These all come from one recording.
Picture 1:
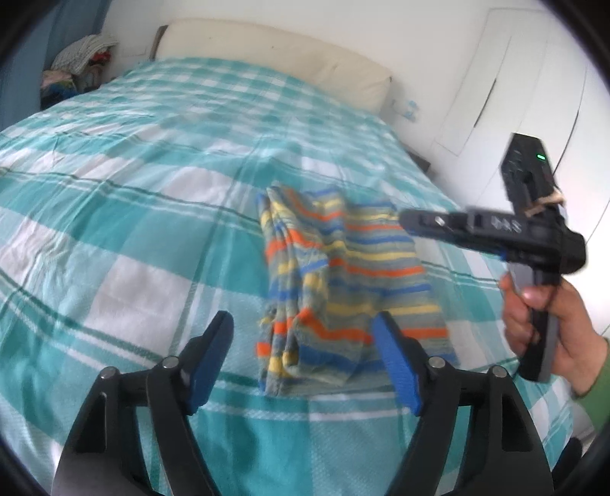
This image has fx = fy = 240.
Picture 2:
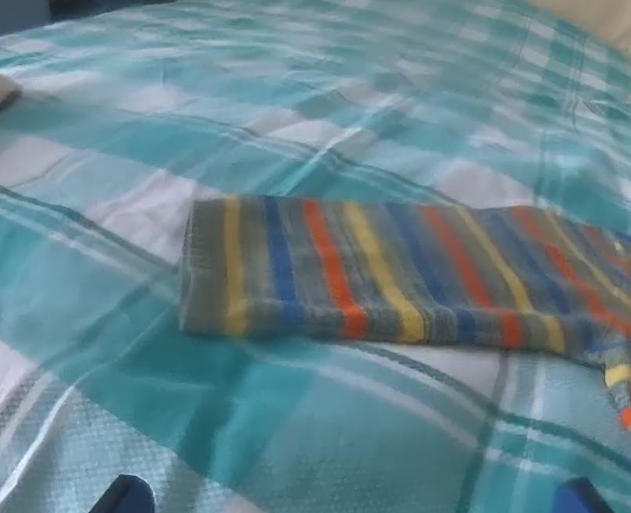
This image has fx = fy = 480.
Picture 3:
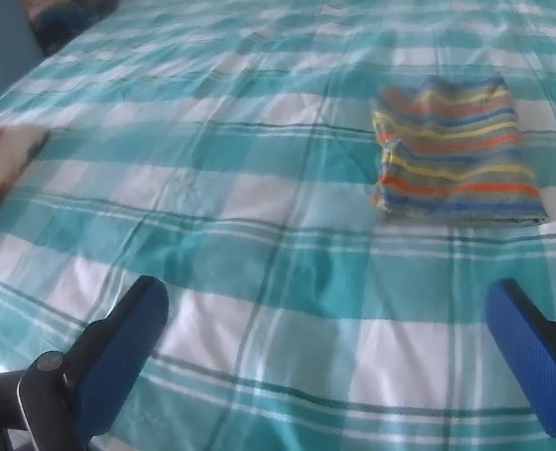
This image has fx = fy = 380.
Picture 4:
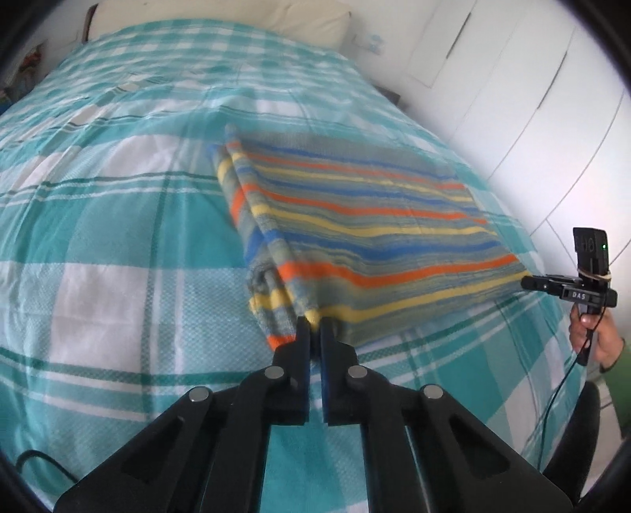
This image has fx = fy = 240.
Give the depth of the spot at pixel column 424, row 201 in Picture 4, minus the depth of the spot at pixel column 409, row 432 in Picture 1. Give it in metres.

0.17 m

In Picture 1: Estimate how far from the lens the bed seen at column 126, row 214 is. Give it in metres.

0.19 m

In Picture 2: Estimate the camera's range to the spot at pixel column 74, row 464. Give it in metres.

0.14 m

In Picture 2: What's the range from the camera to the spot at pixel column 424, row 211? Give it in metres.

0.32 m

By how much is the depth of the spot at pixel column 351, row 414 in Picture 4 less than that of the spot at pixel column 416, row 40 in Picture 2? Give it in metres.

1.02 m

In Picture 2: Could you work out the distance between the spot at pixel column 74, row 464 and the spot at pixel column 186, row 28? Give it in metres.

0.98 m

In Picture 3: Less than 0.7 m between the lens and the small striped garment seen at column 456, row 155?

yep

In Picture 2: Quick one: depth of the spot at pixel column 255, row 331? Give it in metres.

0.21 m

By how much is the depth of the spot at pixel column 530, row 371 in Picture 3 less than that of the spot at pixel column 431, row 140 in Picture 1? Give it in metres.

1.60 m

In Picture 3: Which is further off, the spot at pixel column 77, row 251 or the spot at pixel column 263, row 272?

the spot at pixel column 77, row 251

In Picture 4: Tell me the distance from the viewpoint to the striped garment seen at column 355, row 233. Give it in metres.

0.21 m

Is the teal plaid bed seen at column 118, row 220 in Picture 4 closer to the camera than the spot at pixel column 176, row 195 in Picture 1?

yep

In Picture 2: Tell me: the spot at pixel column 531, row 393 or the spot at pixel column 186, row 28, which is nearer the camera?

the spot at pixel column 531, row 393

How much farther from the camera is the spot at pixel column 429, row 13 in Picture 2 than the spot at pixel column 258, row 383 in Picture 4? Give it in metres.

1.18 m

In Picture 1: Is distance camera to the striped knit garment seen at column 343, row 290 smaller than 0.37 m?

yep

